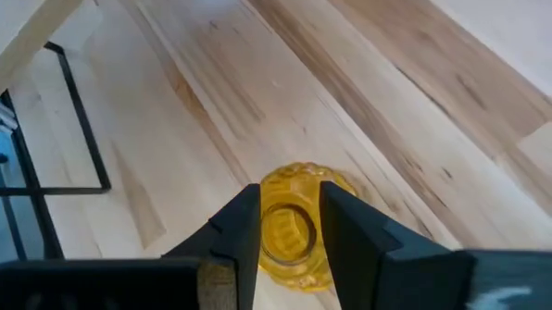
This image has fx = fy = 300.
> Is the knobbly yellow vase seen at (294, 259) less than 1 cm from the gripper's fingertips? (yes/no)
No.
